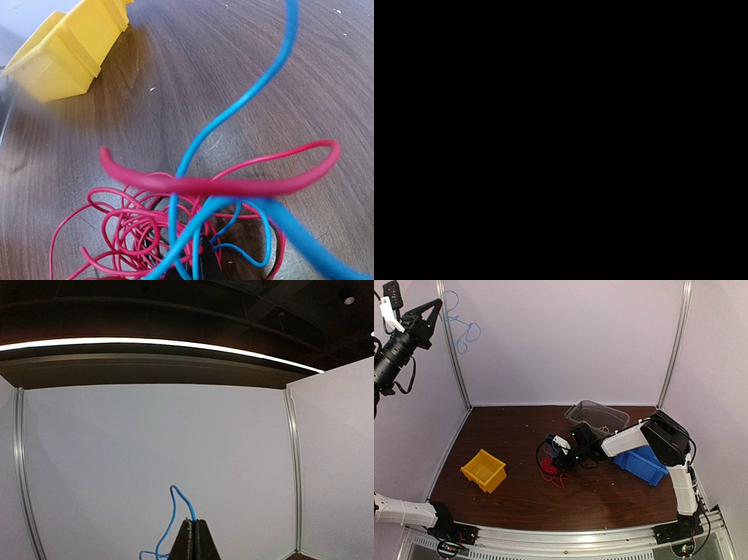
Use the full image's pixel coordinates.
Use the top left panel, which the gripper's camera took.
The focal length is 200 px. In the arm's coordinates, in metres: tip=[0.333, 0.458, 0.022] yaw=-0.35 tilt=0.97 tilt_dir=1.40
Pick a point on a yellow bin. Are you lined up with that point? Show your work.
Yellow bin: at (65, 52)
Going straight down, the gripper lands at: (197, 244)
Offset right in the image ≈ -0.111 m
Offset up in the image ≈ 0.151 m
Image right, in the arm's axes = (cos(yaw), sin(yaw)) = (cos(-0.35), sin(-0.35)) = (0.939, -0.343)
Image up, in the arm's axes = (-sin(yaw), cos(yaw)) = (0.343, 0.939)
Move = offset right × image right + offset up × image up = -0.111 × (0.939, -0.343) + 0.151 × (0.343, 0.939) = (-0.052, 0.180) m
New position = tip + move = (0.333, 0.458) + (-0.052, 0.180) = (0.281, 0.638) m
Distance to move = √((-0.052)² + 0.180²) = 0.187 m
Lined up (within 0.02 m)? 0.187 ≥ 0.02, so no
